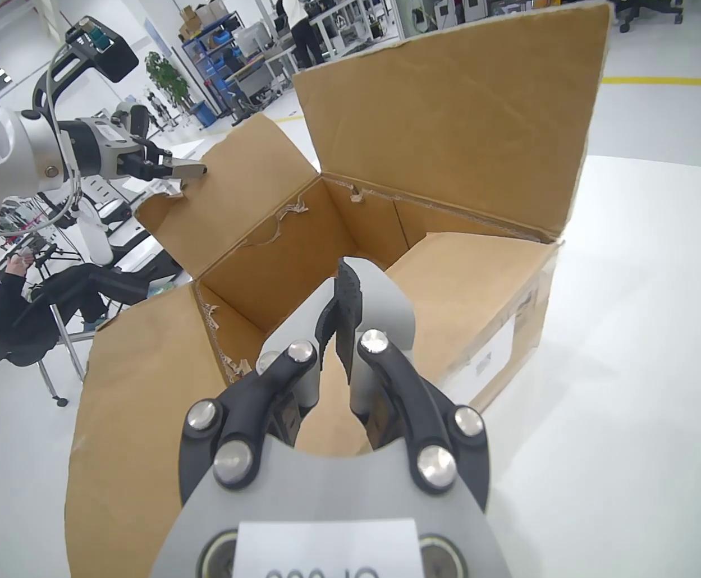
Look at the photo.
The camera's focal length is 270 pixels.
Check which of the spot at pixel column 457, row 430 and the spot at pixel column 320, row 225 is farther from the camera.
A) the spot at pixel column 320, row 225
B) the spot at pixel column 457, row 430
=> A) the spot at pixel column 320, row 225
Judge whether the spot at pixel column 521, row 553 lies more than 100 mm away from the camera.
A) Yes
B) No
=> A) Yes
In terms of distance from the camera, does the spot at pixel column 64, row 281 exceed the spot at pixel column 528, row 356?
A) Yes
B) No
=> A) Yes
The spot at pixel column 213, row 221 — depth?
A) 103 mm
B) 352 mm
C) 190 mm
=> B) 352 mm
So how far away from us is the spot at pixel column 209, row 46 in this picture?
A) 606 mm
B) 1168 mm
C) 2251 mm
D) 4339 mm
=> D) 4339 mm
